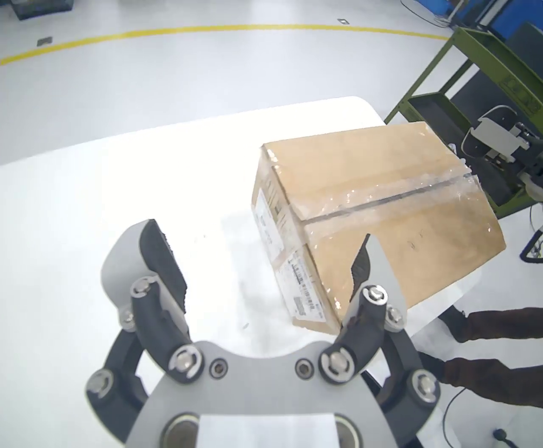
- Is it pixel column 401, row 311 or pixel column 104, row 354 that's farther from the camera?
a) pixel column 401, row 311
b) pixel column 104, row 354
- b)
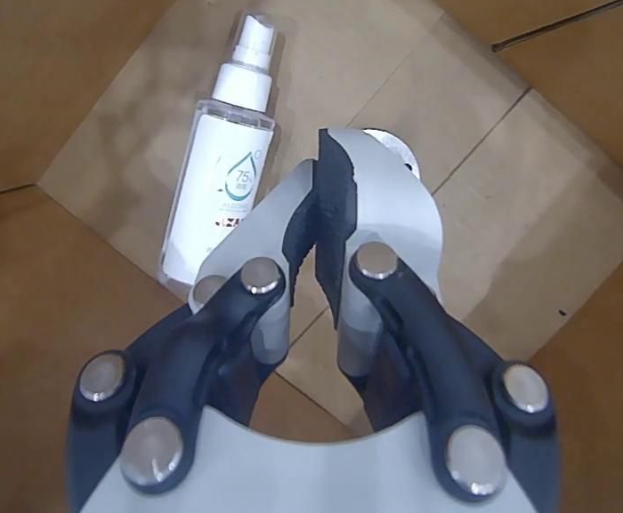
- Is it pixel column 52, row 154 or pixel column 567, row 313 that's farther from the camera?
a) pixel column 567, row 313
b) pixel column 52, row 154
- a)
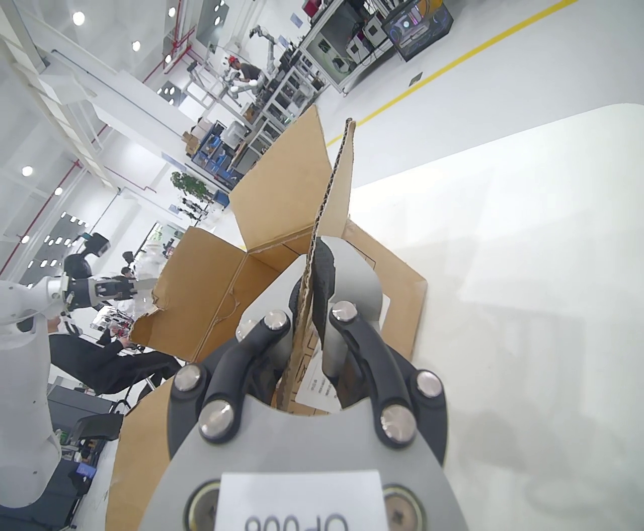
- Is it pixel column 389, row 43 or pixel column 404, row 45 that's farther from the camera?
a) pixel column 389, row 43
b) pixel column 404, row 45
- a)
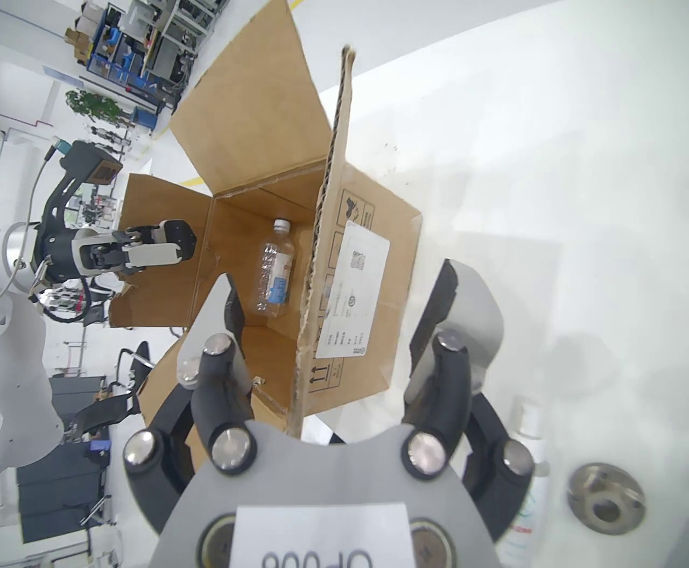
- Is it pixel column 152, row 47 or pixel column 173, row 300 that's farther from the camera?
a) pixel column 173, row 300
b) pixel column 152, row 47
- b)
